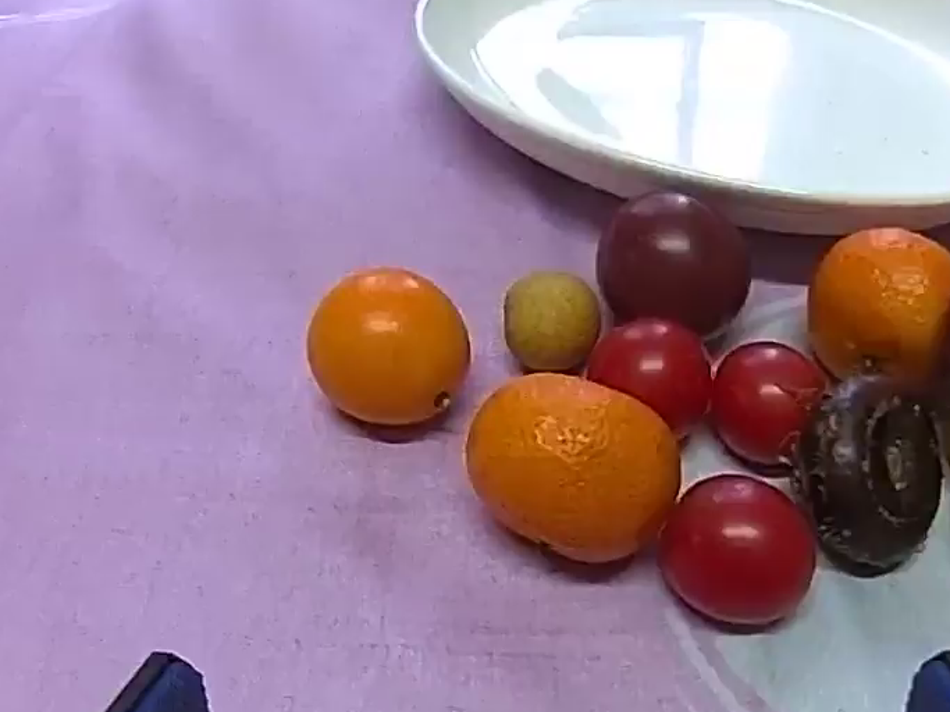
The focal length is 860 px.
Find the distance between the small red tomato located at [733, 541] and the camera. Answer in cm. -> 16.4 centimetres
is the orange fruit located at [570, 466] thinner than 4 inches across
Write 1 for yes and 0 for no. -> 1
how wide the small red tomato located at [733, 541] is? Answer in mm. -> 32 millimetres
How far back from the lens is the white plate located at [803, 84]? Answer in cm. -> 32.0 centimetres
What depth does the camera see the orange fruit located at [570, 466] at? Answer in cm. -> 16.3 centimetres
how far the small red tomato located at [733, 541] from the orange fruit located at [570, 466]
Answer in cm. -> 3.5 centimetres
